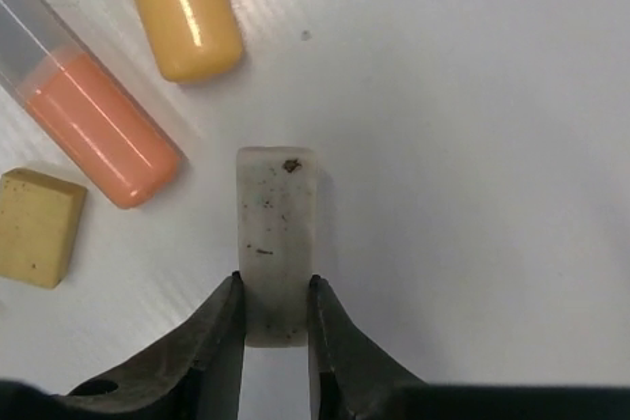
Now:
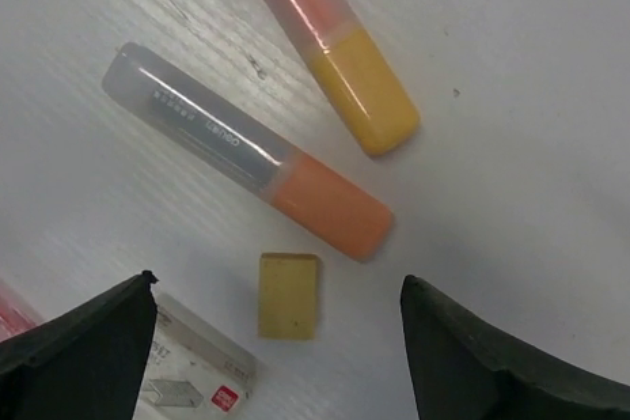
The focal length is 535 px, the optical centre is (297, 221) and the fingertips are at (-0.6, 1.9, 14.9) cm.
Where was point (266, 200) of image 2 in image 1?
[18, 99]
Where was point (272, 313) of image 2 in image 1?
[3, 247]
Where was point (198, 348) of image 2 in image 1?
out of view
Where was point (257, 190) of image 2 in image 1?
[6, 83]
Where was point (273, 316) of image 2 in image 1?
[5, 250]
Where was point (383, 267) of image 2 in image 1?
[164, 219]
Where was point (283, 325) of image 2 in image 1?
[15, 264]
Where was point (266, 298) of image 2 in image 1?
[0, 227]
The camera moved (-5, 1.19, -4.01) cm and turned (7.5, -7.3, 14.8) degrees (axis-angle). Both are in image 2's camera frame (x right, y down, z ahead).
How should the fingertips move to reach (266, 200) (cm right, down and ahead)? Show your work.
Same point in image 1: (18, 99)
Lens distortion: small
Corrected for the turn = (18, 99) rotated by (-7.5, 7.3, -14.8) degrees = (91, 236)
Parallax in x = 91 - 266 = -175 px
Pixels from centre = 91 - 297 = -206 px
Depth = (focal length · move right - pixels from centre · move ahead) / parallax = (535 · (-5) - (-206) · (-4.01)) / (-175) = (-2675 - 826.06) / (-175) = -3501.06 / (-175) = 20.0 cm
Right of the camera = (x - centre x) · depth / focal length = (266 - 297) · 20.0 / 535 = -1.2 cm
Down from the camera = (y - centre y) · depth / focal length = (200 - 221) · 20.0 / 535 = -0.8 cm
From the fingertips = (right, down, depth) - fingertips = (-1.2, -0.8, 20.0) - (-0.6, 1.9, 14.9) = (-0.6, -2.7, 5.1) cm
Is that point where the fingertips would close? no
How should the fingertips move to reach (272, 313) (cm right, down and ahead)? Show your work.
Same point in image 1: (3, 247)
Lens distortion: small
Corrected for the turn = (3, 247) rotated by (-7.5, 7.3, -14.8) degrees = (104, 378)
Parallax in x = 104 - 272 = -168 px
Pixels from centre = 104 - 297 = -193 px
Depth = (focal length · move right - pixels from centre · move ahead) / parallax = (535 · (-5) - (-193) · (-4.01)) / (-168) = (-2675 - 773.93) / (-168) = -3448.93 / (-168) = 20.5 cm
Right of the camera = (x - centre x) · depth / focal length = (272 - 297) · 20.5 / 535 = -1.0 cm
Down from the camera = (y - centre y) · depth / focal length = (313 - 221) · 20.5 / 535 = 3.5 cm
From the fingertips = (right, down, depth) - fingertips = (-1.0, 3.5, 20.5) - (-0.6, 1.9, 14.9) = (-0.4, 1.6, 5.6) cm
Is that point where the fingertips would close? no
